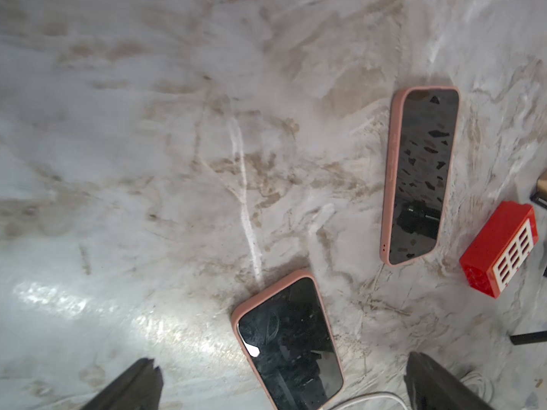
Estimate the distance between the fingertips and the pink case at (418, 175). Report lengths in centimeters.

20.5 cm

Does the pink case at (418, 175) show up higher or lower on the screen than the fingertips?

higher

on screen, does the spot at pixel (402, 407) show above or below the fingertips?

below

